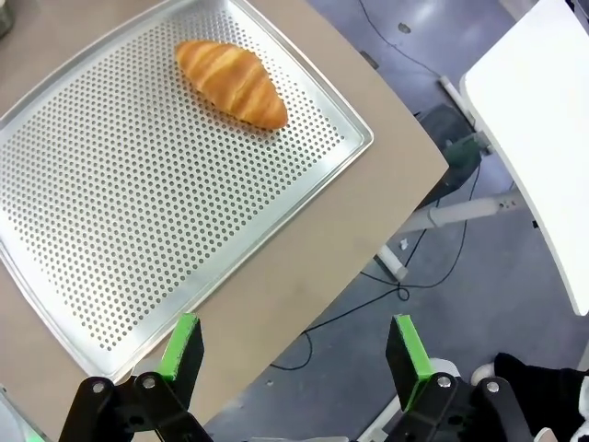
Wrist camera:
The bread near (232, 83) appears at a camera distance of 0.300 m.
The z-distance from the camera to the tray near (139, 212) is 0.303 m.
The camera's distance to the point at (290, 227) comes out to 0.345 m.
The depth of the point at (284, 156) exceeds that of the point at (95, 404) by 0.279 m.
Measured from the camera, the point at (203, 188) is 0.324 m away.
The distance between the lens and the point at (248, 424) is 1.138 m.
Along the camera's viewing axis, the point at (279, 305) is 0.334 m out.
